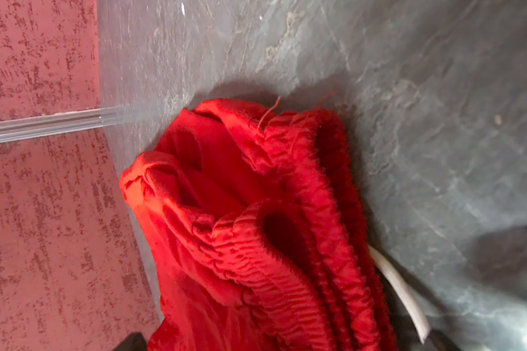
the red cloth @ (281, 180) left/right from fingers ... 0.2cm right
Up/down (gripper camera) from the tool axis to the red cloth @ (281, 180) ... up
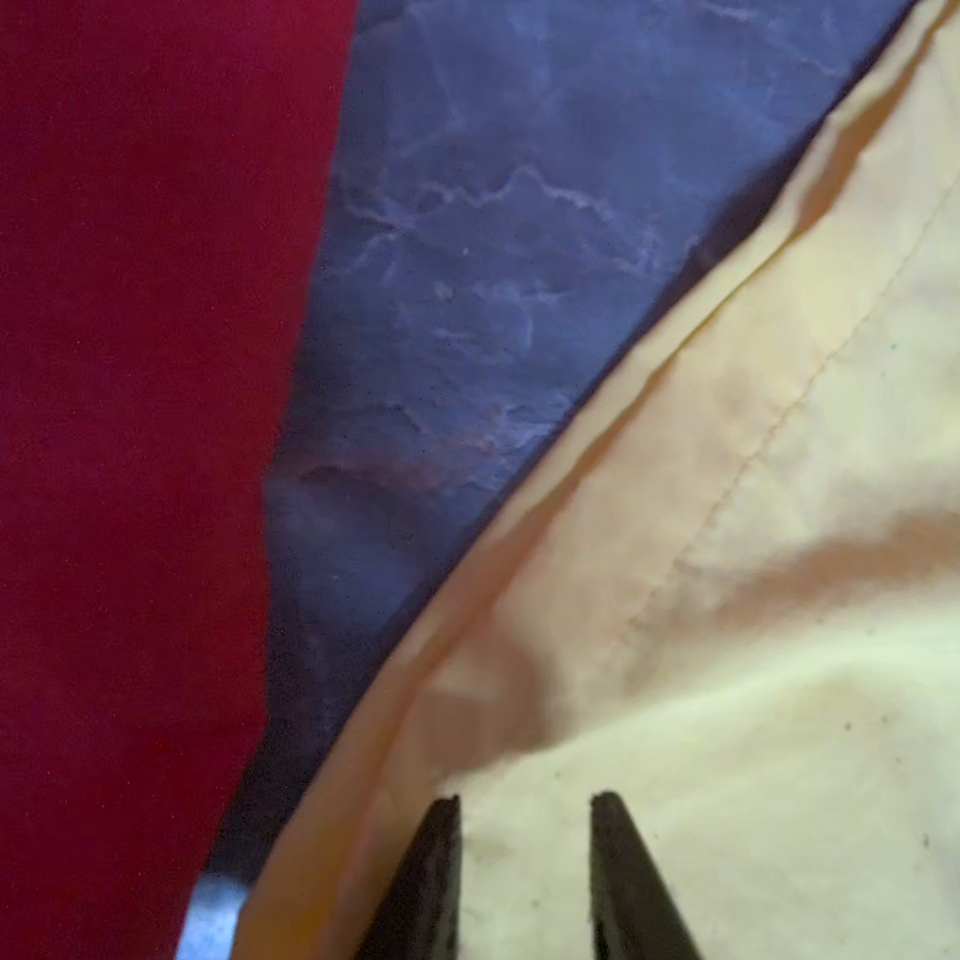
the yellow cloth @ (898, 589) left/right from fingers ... 7.4cm right
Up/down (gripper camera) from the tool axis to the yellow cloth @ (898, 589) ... up
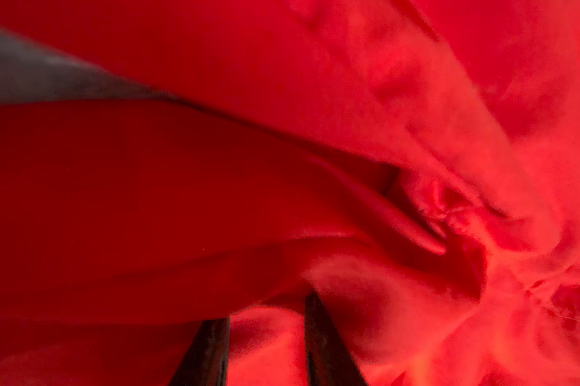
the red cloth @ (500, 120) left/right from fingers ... 8.1cm right
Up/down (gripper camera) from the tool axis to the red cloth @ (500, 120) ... up
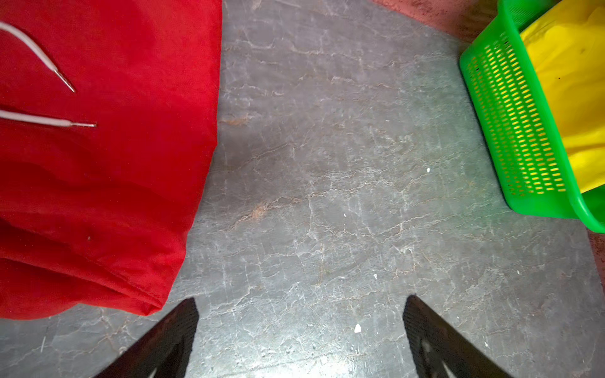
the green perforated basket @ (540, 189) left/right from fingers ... 37.8cm right
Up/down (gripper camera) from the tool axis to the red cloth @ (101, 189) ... up
